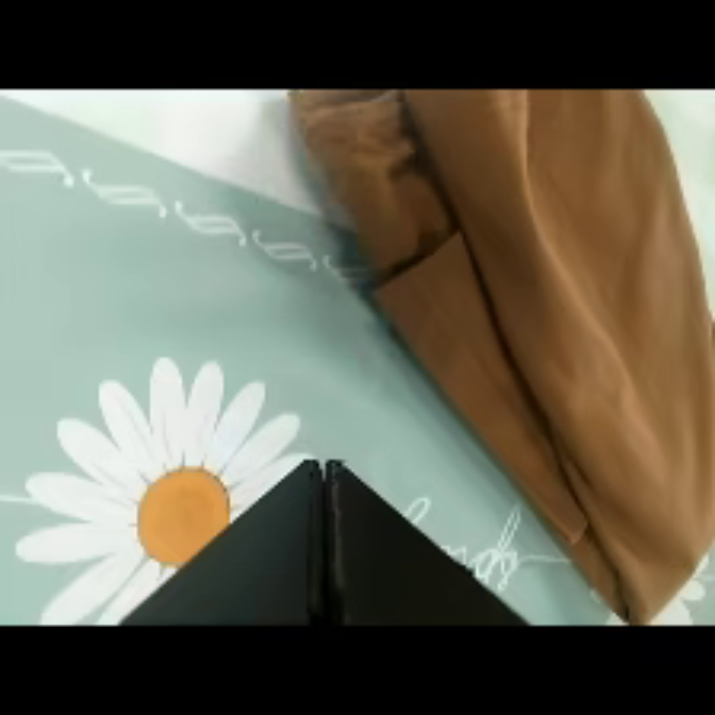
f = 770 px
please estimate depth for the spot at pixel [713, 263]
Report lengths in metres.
0.489 m
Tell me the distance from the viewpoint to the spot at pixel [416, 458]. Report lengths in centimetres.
35.1 cm
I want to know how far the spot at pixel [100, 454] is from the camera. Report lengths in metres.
0.268 m
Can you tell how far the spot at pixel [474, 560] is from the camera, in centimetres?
37.2 cm
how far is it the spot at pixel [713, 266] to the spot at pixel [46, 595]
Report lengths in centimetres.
43.4 cm
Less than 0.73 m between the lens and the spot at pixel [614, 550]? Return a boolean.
True
